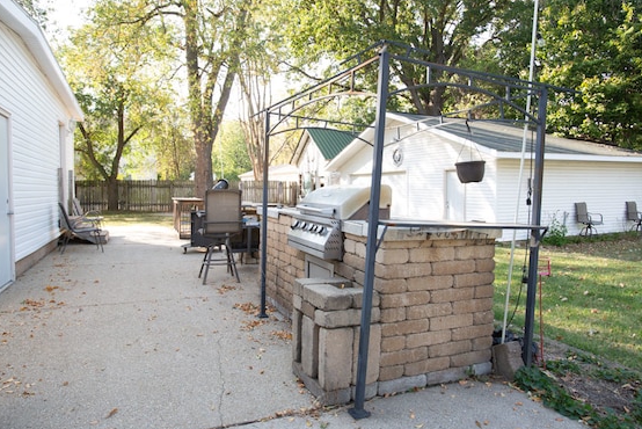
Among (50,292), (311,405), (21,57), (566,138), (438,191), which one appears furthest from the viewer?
(566,138)

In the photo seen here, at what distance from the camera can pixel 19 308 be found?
506 cm

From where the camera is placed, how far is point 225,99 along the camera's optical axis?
1529cm

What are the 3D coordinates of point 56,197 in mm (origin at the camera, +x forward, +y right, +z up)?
(10178, -5865, 376)

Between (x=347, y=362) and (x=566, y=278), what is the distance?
18.2 ft

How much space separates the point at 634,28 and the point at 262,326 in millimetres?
16680

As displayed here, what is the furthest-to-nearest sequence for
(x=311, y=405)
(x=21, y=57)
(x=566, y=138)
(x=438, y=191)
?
(x=566, y=138) → (x=438, y=191) → (x=21, y=57) → (x=311, y=405)

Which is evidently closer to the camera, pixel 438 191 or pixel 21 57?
pixel 21 57

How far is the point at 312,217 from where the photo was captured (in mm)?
4105

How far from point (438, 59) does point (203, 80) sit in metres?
10.0

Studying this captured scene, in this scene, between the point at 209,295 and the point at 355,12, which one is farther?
the point at 355,12

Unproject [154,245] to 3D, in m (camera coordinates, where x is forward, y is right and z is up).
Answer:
(10.31, -3.73, -0.69)

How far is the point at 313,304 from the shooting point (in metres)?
3.06

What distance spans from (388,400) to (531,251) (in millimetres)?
1562

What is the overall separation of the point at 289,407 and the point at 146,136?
23112 mm

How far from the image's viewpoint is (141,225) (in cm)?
1526

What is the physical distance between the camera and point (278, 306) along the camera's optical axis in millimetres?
5119

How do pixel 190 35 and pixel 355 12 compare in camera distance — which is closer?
pixel 190 35

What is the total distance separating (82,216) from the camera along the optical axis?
1162 centimetres

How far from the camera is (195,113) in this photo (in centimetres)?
1452

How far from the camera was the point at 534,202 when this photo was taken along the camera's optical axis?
3.46 m

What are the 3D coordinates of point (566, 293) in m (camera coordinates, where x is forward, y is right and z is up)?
(6.15, 3.32, -1.07)

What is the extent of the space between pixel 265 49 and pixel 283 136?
81.3 ft
